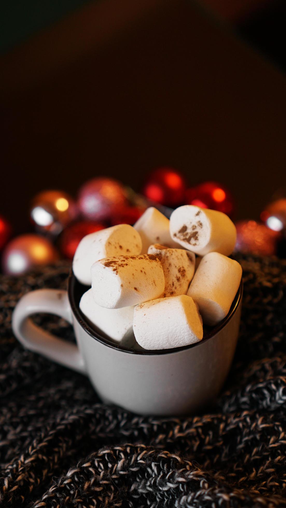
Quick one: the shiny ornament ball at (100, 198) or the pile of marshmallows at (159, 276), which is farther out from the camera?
The shiny ornament ball.
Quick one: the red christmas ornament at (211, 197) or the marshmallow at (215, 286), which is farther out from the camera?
The red christmas ornament.
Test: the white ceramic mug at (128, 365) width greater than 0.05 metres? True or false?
True.
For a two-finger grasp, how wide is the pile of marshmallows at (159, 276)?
0.08 metres.
